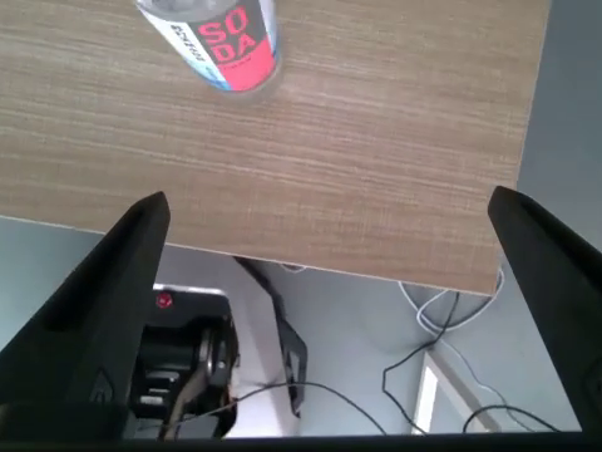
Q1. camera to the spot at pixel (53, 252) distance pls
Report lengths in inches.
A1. 38.6 in

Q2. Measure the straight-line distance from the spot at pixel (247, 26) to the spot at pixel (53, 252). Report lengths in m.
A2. 1.009 m

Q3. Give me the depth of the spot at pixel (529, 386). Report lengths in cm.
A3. 104.8 cm

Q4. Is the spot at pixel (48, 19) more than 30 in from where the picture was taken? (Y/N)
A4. N

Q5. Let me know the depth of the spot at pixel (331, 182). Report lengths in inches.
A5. 11.8 in

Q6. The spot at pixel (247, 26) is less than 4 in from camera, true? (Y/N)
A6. N

